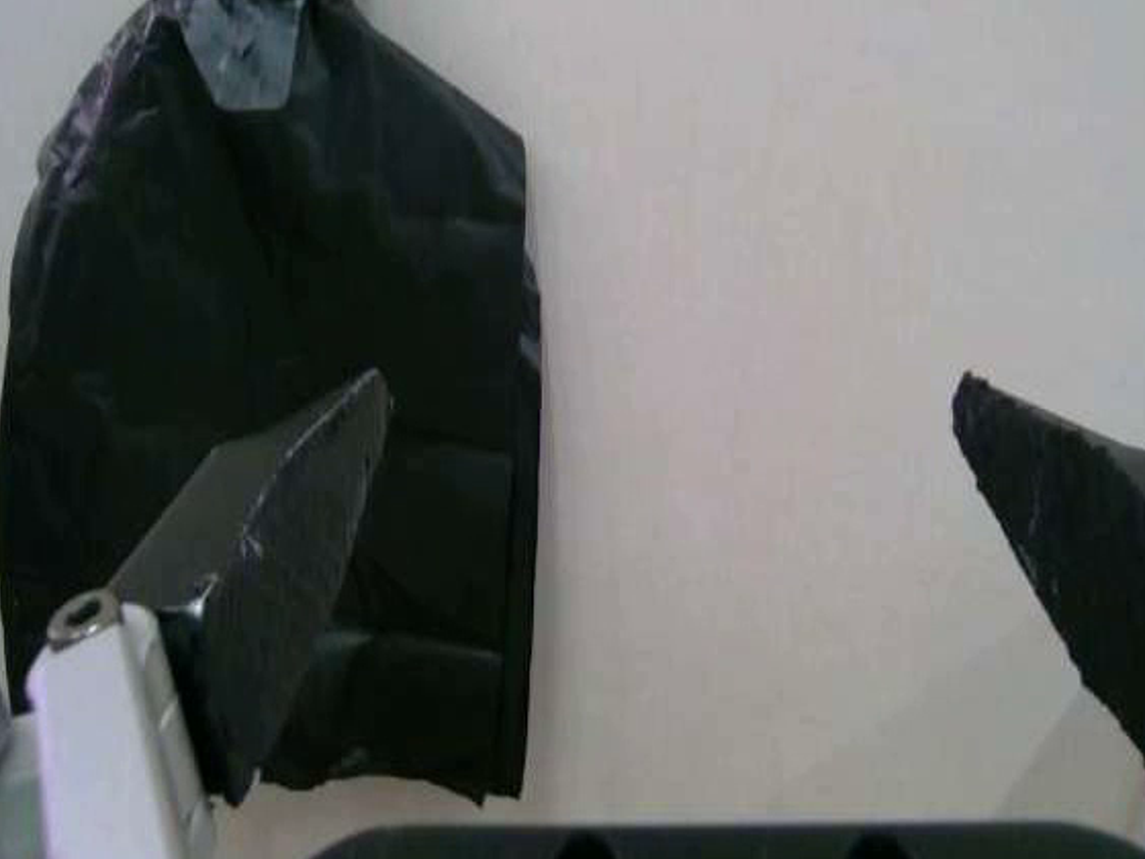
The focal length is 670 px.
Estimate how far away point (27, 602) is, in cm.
37.7
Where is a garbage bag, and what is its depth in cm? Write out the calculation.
Location: (272, 213)
Opposite edges: (10, 323), (539, 347)
Size in the image = √((539 − 10)² + (347 − 323)²) = 530 px
Physical size ≈ 29.5 cm
Depth = focal length × physical size ÷ size in the image = 670 × 29.5 ÷ 530 = 37.3 cm
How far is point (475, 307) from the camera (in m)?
0.373
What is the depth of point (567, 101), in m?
0.368
